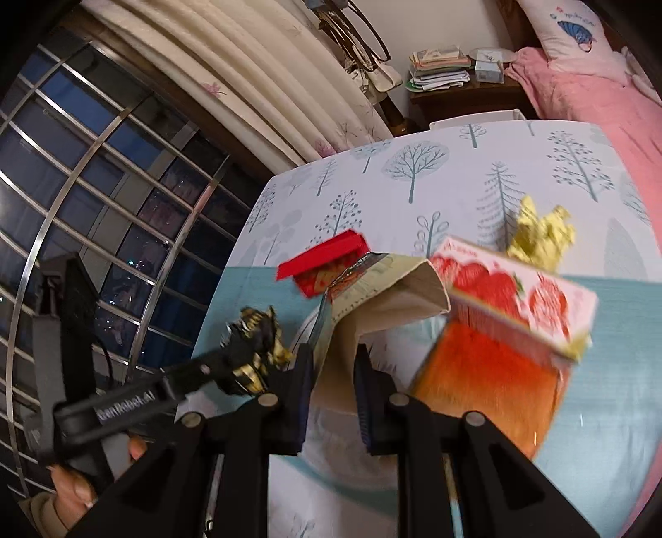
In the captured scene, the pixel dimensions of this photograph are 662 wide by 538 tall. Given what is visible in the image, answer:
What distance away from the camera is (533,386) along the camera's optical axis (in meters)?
0.120

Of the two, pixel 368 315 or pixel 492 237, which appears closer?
pixel 368 315

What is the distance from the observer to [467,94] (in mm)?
597

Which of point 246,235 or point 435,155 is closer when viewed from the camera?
point 435,155

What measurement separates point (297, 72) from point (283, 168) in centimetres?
29.6

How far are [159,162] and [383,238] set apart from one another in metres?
0.660

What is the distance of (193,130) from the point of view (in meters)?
0.583

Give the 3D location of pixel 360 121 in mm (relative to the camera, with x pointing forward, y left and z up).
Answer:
(692, -94, 529)

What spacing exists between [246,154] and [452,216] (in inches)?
26.47

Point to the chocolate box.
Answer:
(385,297)

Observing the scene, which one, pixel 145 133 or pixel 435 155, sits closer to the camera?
pixel 435 155

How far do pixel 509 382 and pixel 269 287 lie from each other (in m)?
0.314

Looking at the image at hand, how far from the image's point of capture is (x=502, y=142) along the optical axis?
0.230m

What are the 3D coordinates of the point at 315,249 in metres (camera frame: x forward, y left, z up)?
(0.242, 0.015, 0.034)

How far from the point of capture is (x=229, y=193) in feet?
2.325

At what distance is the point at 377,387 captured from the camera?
8.4 cm

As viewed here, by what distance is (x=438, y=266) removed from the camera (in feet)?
0.580

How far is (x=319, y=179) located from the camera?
16.14 inches

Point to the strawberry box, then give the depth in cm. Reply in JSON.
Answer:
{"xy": [517, 297], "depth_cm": 12.8}
